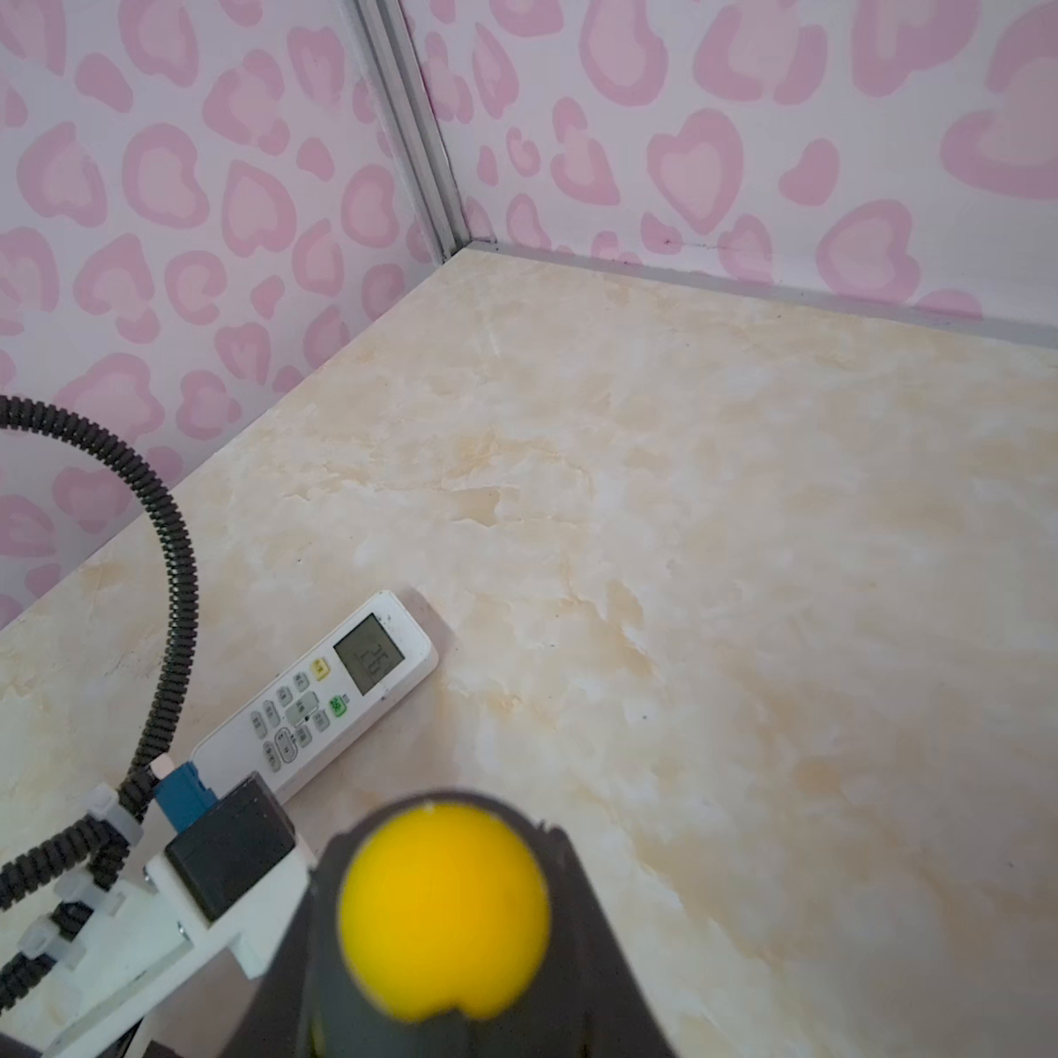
<question>To drag the display toward the centre of the photo, which way should it be pulled, left or right?
(A) right (B) left</question>
<answer>(A) right</answer>
<question>Say the display is blown leftward. Does it drift toward the edge or the middle of the image?
(A) the edge (B) the middle</question>
<answer>(A) the edge</answer>
<question>If a function returns true when its first argument is farther from the camera, does `check(the display, the yellow cap at (466,938))` return true?
(A) yes (B) no</question>
<answer>(A) yes</answer>
<question>At a constant speed, which of the display or the yellow cap at (466,938) would the camera reach later if heading straight for it?
(A) the display (B) the yellow cap</question>
<answer>(A) the display</answer>
